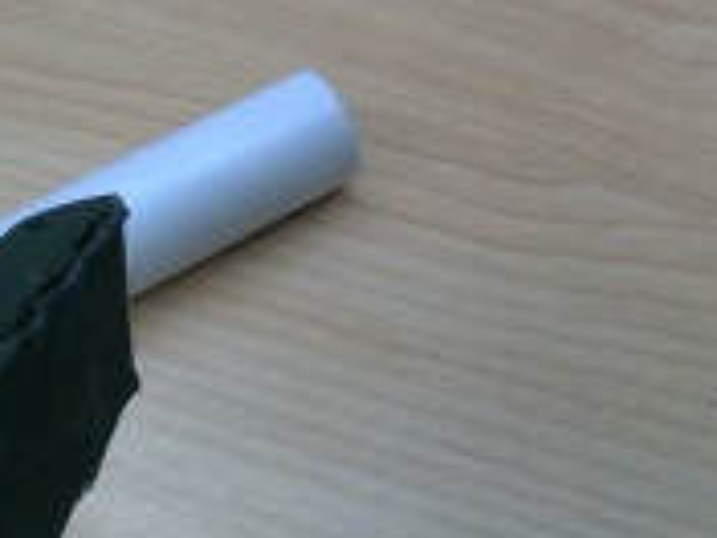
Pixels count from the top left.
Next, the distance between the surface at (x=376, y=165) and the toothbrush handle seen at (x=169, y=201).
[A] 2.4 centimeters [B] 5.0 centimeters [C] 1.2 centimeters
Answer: [B] 5.0 centimeters
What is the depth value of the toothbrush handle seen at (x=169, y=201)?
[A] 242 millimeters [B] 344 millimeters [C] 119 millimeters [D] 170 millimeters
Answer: [D] 170 millimeters
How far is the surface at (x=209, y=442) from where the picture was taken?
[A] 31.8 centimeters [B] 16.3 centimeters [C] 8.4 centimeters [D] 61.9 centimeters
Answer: [B] 16.3 centimeters
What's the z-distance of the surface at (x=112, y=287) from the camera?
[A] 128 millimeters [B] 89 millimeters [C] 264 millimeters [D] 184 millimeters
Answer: [B] 89 millimeters
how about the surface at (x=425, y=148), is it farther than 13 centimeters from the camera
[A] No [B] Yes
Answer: [B] Yes
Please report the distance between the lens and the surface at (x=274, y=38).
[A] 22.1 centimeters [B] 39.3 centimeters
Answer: [A] 22.1 centimeters
